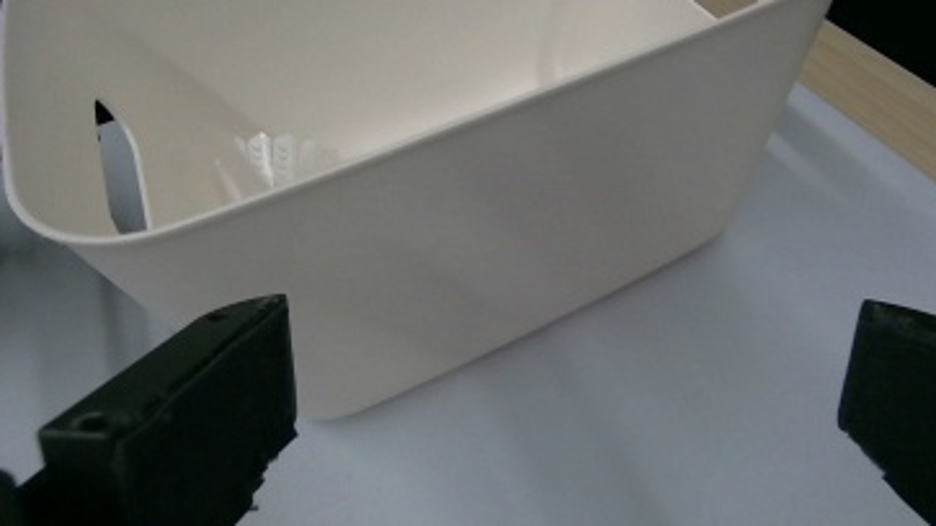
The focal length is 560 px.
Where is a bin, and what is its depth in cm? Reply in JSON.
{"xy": [506, 204], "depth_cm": 17.1}
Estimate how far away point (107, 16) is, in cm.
21.8
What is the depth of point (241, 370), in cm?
7.4
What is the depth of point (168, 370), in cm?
6.6
